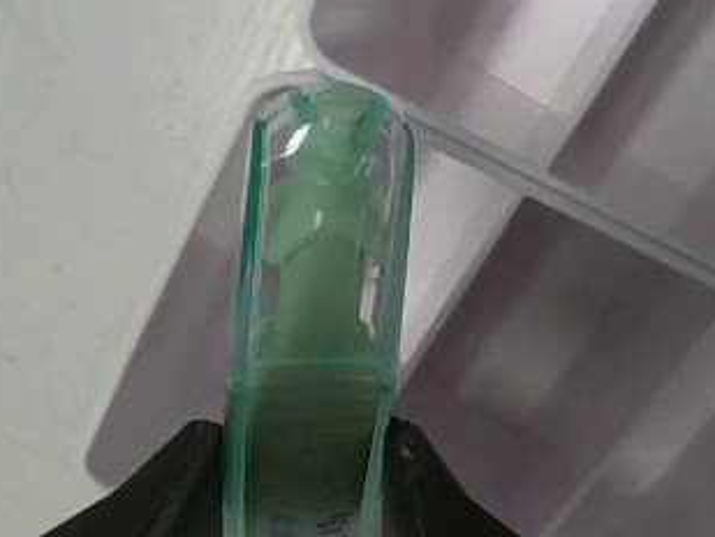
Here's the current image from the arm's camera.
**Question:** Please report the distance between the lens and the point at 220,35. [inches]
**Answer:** 11.5

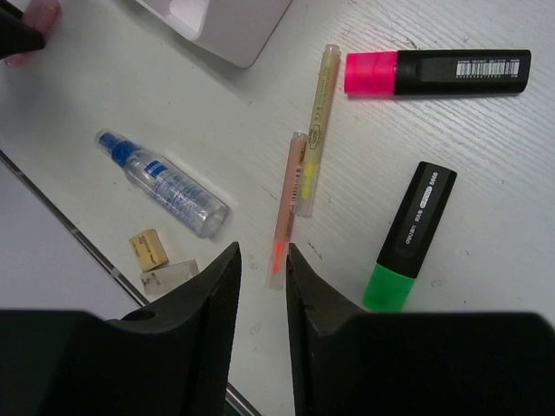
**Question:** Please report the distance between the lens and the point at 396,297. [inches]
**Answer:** 9.2

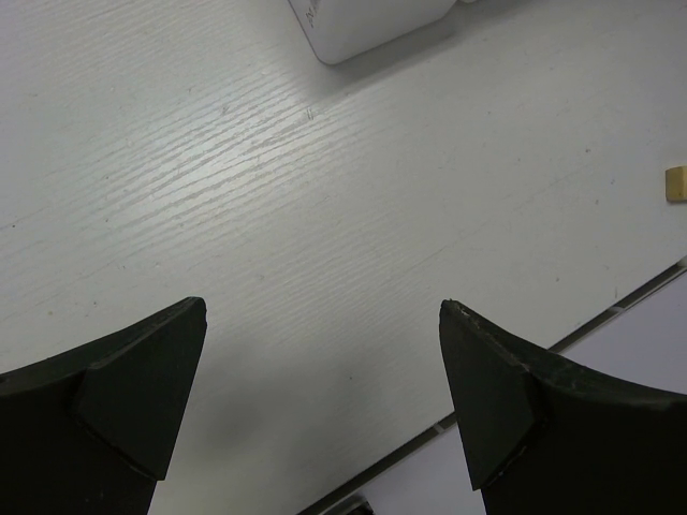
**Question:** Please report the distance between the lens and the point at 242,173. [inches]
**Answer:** 9.4

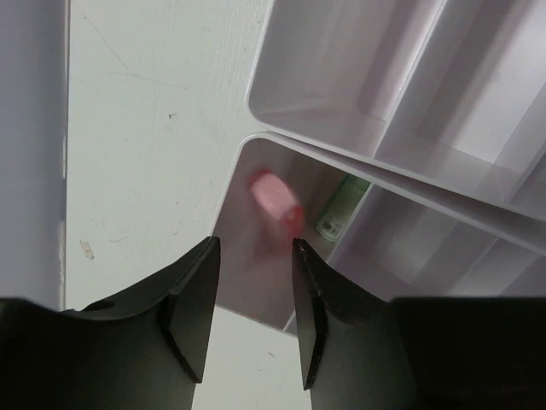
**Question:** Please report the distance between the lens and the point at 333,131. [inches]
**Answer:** 6.1

